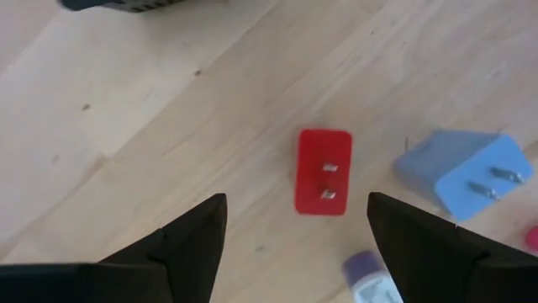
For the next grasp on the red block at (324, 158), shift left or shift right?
To bring the tool in line with the red block at (324, 158), nudge it right.

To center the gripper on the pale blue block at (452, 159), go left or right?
The side of the gripper that the pale blue block at (452, 159) is on is the right.

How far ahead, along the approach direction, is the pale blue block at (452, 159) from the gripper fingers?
The approach depth from the fingertips to the pale blue block at (452, 159) is about 41 millimetres.

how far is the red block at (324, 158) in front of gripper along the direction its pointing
The gripper's remaining advance to be level with the red block at (324, 158) is 31 millimetres.

